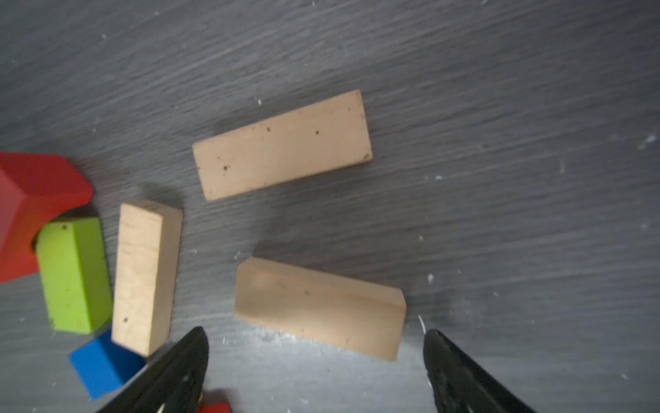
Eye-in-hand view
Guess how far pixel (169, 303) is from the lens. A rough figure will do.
Roughly 0.13 m
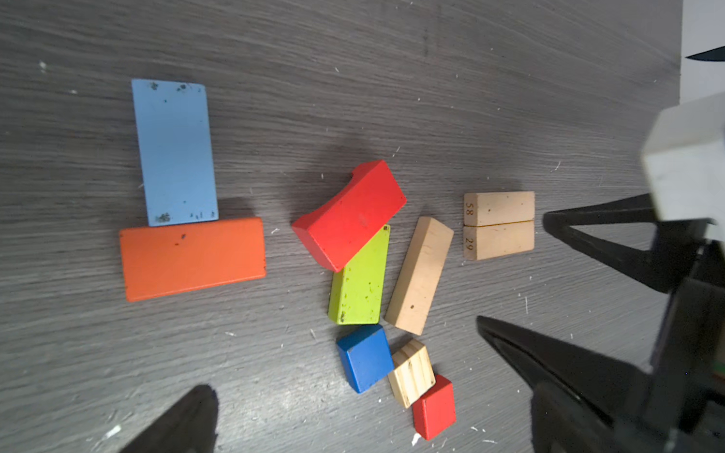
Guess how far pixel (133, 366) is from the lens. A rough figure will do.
Roughly 0.16 m
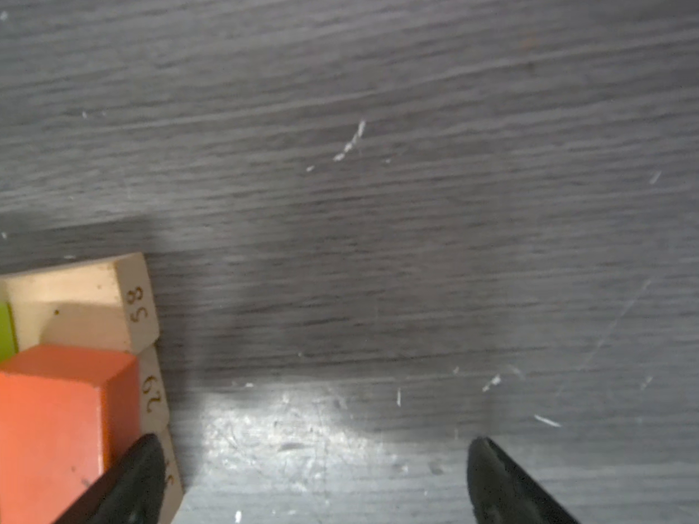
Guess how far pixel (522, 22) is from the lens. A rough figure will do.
Roughly 0.09 m
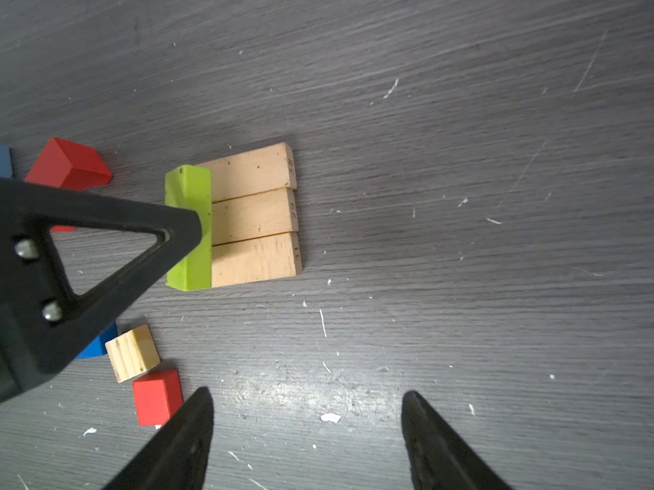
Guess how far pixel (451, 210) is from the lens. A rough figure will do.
Roughly 0.15 m
